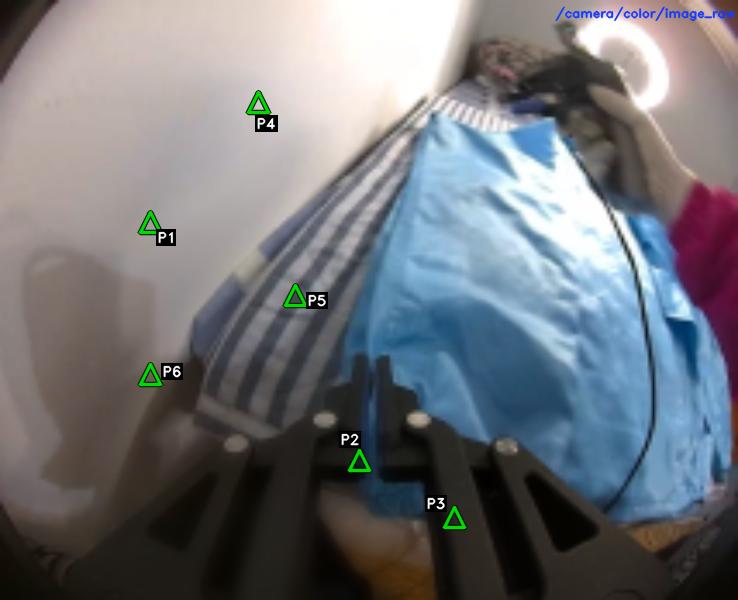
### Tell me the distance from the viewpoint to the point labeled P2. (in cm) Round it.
6

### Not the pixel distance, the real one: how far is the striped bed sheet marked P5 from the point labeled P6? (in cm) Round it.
13

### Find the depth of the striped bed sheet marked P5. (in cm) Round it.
21

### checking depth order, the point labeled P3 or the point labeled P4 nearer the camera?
point labeled P3

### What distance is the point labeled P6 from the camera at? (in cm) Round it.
15

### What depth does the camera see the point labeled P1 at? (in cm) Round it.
12

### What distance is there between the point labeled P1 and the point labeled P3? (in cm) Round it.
18

